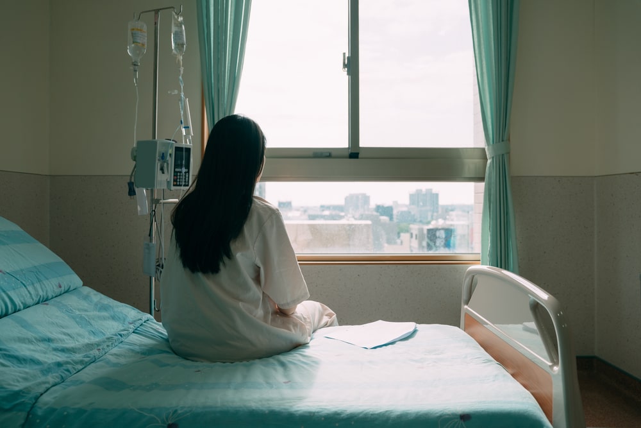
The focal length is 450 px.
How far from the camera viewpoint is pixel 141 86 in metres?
2.64

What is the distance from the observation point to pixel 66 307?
1632 millimetres

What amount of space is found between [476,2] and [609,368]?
2.21 metres

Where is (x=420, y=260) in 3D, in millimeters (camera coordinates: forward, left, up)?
(2703, -609, -280)

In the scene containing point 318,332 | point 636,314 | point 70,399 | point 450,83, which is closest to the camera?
point 70,399

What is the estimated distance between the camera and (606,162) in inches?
101

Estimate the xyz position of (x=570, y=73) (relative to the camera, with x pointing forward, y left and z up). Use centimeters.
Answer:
(266, -149, 84)

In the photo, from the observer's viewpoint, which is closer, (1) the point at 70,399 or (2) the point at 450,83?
(1) the point at 70,399

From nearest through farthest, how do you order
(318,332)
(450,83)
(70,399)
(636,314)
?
(70,399) < (318,332) < (636,314) < (450,83)

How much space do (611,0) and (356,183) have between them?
177cm

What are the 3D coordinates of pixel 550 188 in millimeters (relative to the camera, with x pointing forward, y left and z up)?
(2660, -1376, 153)

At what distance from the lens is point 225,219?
144cm

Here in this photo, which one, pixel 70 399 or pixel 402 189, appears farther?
pixel 402 189

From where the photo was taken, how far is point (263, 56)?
2.71 m

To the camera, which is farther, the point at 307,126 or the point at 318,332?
the point at 307,126

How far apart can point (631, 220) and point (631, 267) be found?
0.82 ft

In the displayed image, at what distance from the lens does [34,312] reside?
4.94 feet

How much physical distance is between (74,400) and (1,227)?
94cm

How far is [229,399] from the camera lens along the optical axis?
3.83 ft

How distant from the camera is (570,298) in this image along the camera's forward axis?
2.64m

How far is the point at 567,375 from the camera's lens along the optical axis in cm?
114

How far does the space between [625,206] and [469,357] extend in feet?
5.10

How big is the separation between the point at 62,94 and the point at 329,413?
250cm
